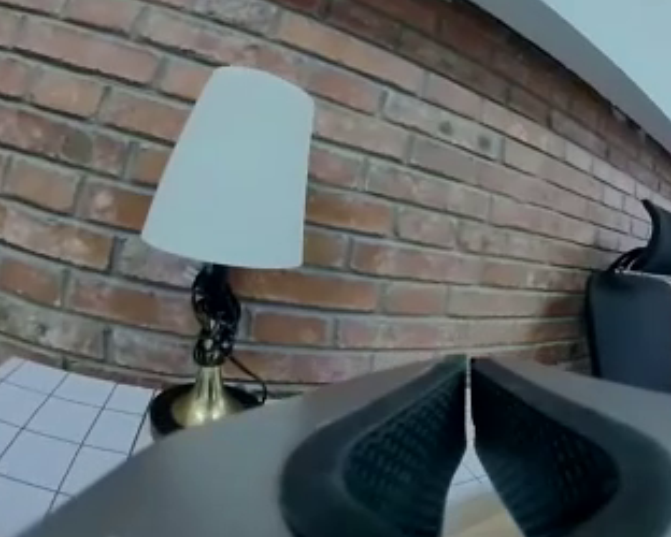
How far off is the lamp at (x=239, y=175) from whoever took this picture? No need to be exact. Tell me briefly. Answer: 28 centimetres or so.
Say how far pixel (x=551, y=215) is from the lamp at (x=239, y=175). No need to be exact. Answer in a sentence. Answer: It comes to 60 centimetres.
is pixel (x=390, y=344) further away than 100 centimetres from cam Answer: no
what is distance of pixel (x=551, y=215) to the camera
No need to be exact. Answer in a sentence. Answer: The depth is 57 centimetres.
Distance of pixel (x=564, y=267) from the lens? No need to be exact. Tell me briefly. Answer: 60 centimetres or so.
